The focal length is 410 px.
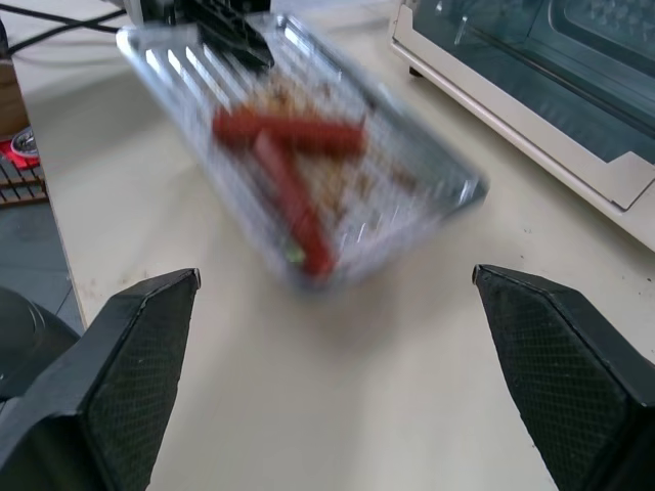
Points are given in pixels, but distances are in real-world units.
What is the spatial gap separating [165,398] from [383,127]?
0.235m

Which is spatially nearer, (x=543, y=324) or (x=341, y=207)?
(x=543, y=324)

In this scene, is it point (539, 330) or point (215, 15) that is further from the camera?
point (215, 15)

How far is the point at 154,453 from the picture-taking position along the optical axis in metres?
0.073

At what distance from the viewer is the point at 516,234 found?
277 millimetres

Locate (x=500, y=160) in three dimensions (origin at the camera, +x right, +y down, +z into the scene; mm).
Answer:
(150, -71, 337)

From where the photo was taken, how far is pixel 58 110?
315mm

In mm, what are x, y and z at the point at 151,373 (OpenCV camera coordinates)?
(-30, 23, 72)

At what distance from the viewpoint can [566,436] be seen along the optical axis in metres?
0.067

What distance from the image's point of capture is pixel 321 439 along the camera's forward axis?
6.96 inches

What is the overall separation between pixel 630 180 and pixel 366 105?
17.5 cm

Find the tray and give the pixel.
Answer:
[429,174]

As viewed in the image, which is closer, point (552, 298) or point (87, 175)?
point (552, 298)

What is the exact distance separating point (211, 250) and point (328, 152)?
93 mm

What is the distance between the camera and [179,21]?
26.5 centimetres

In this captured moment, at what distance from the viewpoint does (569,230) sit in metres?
0.282

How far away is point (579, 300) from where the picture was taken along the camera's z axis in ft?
0.240

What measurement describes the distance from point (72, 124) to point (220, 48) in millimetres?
134
